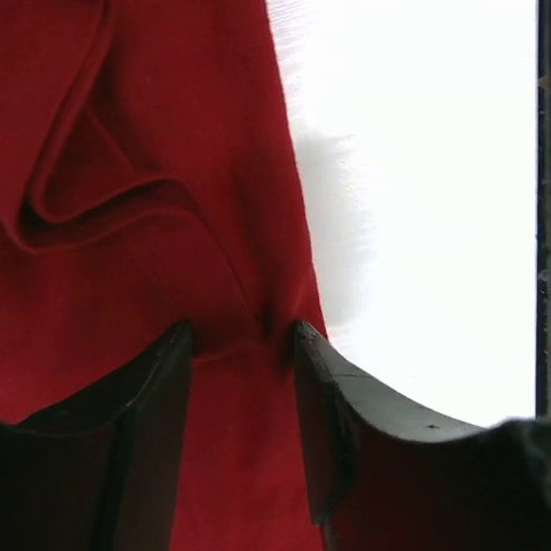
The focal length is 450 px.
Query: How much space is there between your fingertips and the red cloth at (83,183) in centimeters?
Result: Approx. 6.8 cm.
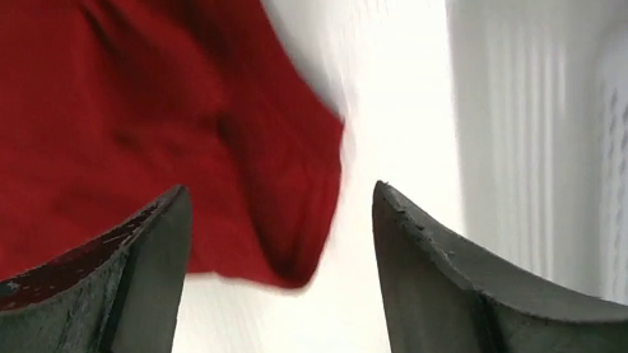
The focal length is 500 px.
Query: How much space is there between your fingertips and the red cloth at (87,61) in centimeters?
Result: Approx. 11.6 cm.
